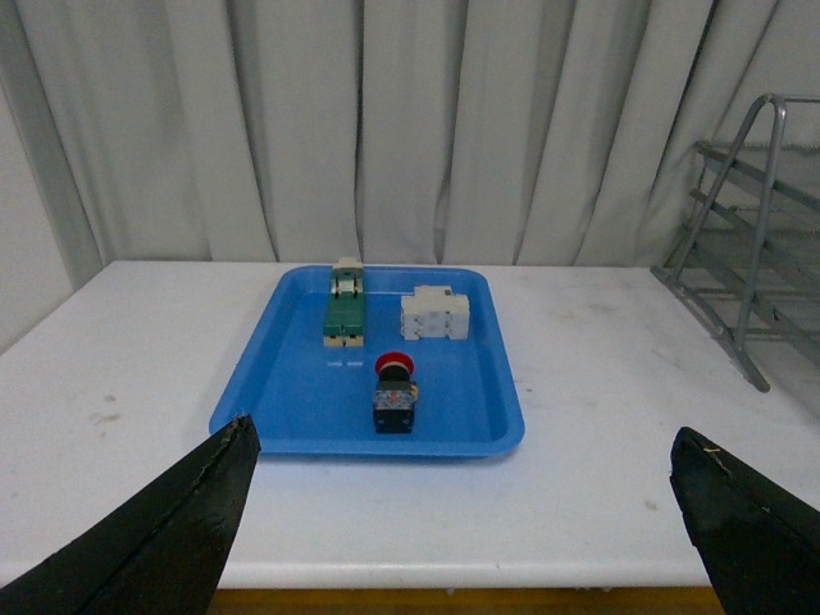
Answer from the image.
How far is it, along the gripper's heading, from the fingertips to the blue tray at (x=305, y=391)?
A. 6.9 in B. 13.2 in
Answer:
B. 13.2 in
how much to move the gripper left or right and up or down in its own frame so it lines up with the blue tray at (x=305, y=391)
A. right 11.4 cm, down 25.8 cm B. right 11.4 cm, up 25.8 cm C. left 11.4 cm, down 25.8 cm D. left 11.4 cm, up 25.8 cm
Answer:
C. left 11.4 cm, down 25.8 cm
